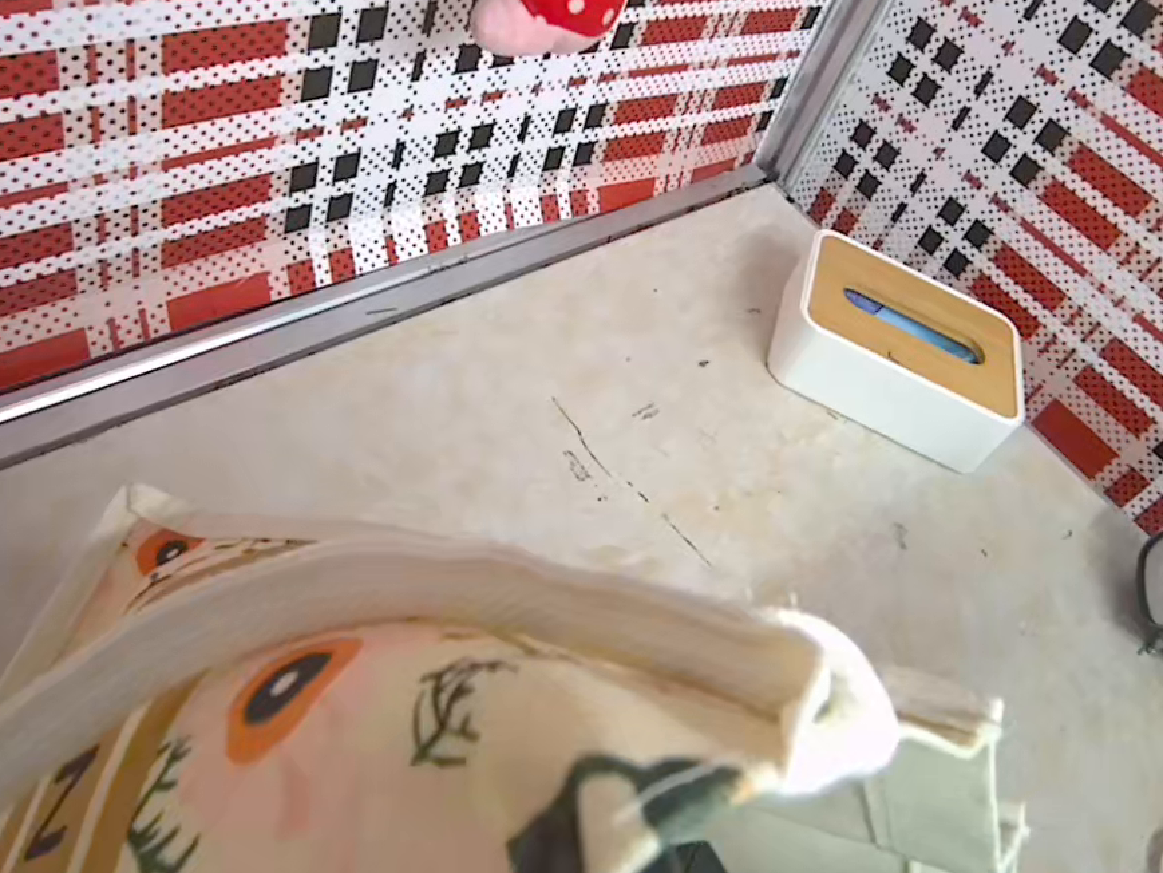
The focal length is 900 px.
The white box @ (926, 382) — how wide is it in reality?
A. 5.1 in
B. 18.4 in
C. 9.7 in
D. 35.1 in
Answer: A.
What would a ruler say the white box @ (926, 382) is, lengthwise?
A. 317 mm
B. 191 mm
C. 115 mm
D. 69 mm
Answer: B.
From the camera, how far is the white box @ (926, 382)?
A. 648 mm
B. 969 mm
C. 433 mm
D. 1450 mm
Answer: A.
